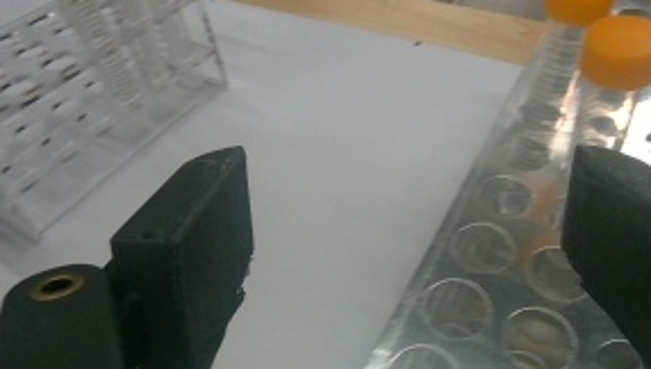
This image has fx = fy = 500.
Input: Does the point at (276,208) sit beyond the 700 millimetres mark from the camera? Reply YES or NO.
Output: NO
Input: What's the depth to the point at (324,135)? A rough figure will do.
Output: 311 millimetres
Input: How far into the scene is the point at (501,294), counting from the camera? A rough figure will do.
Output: 139 millimetres
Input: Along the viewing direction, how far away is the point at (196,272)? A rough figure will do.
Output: 77 millimetres
